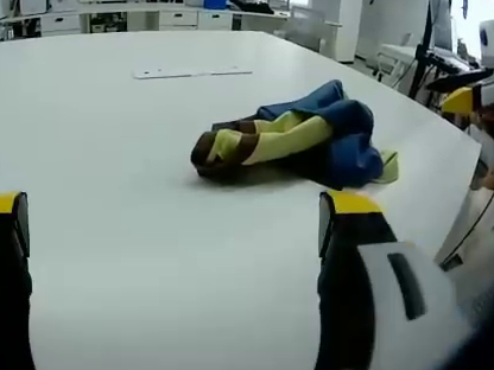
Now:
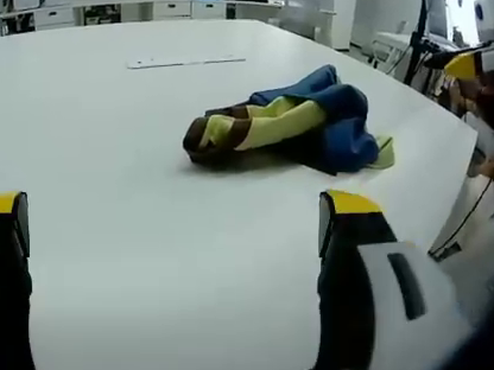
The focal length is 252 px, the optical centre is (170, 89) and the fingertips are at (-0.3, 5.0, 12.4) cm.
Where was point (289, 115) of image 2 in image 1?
[296, 131]
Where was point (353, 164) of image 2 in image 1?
[358, 179]
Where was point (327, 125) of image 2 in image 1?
[333, 140]
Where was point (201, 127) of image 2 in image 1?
[209, 141]
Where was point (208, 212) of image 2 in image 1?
[214, 226]
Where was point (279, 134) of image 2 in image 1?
[286, 149]
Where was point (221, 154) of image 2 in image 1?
[228, 169]
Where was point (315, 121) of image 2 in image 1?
[322, 136]
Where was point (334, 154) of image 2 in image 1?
[340, 169]
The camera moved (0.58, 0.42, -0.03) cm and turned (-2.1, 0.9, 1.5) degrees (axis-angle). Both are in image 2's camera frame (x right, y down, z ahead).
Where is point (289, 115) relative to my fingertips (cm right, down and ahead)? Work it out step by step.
Match in image 1: (296, 131)
Lens distortion: too large to triangulate
Estimated depth ≈ 25.9 cm
Right of the camera ≈ 13.3 cm
Down from the camera ≈ 3.0 cm
Offset = (right, down, depth) - fingertips = (13.3, 3.0, 25.9) - (-0.3, 5.0, 12.4) = (13.6, -2.0, 13.5) cm
Would the fingertips close on that exact spot? no
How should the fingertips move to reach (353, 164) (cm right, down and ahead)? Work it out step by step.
Match in image 1: (358, 179)
Lens distortion: too large to triangulate
Estimated depth ≈ 23.4 cm
Right of the camera ≈ 22.1 cm
Down from the camera ≈ 9.1 cm
Offset = (right, down, depth) - fingertips = (22.1, 9.1, 23.4) - (-0.3, 5.0, 12.4) = (22.4, 4.1, 11.0) cm
Would the fingertips close on that exact spot? no
